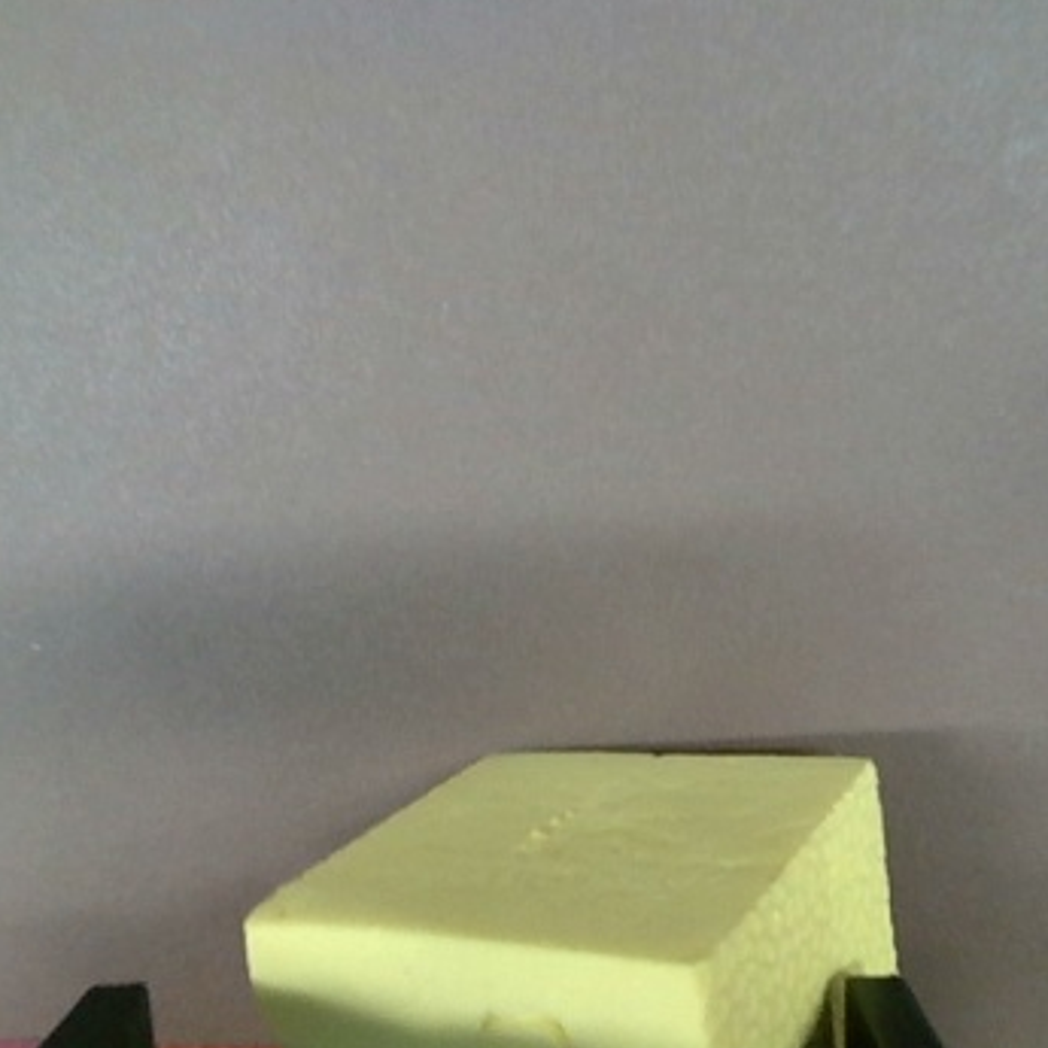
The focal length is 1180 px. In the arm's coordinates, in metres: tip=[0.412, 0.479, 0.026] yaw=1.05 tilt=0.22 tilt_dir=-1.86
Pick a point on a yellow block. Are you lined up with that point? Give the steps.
Yellow block: pixel (590, 1003)
Going straight down, the gripper lands at: (503, 994)
Gap right in the picture ≈ 0.020 m
Gap up in the picture ≈ 0.021 m
Picture right, in the arm's axes = (cos(yaw), sin(yaw)) = (cos(1.05), sin(1.05)) = (0.498, 0.867)
Picture up, in the arm's axes = (-sin(yaw), cos(yaw)) = (-0.867, 0.498)
Move = gap right * picture right + gap up * picture up = 0.020 * (0.498, 0.867) + 0.021 * (-0.867, 0.498) = (-0.008, 0.028) m
Target = tip + move = (0.412, 0.479) + (-0.008, 0.028) = (0.404, 0.507) m
Distance to move = sqrt((-0.008)^2 + 0.028^2) = 0.029 m
Lined up (within 0.02 m)? 0.029 >= 0.02, so no
